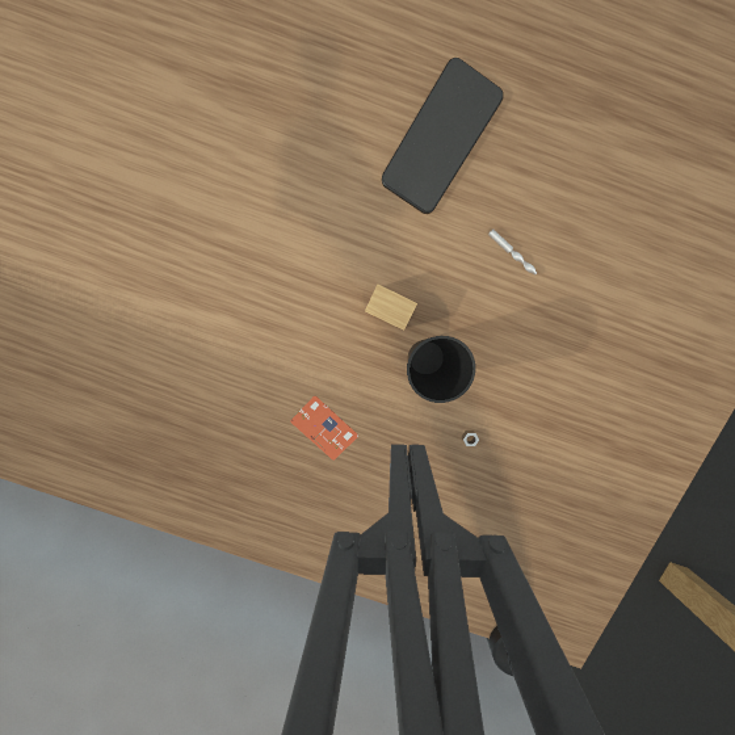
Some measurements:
Checking: how far is the nut at (473,441) from the surface at (208,356) (centimetres)?
=> 38.9 centimeters.
Estimate the camera's range to the cup at (440,369). Report lengths in centimetres.
=> 40.0 centimeters.
does the camera sit more than 20 centimeters from the card at (324,428)
(yes/no)
=> Yes.
Find the distance between the block at (390,307) and the camera. Report lengths in centimetres.
=> 35.9 centimeters.
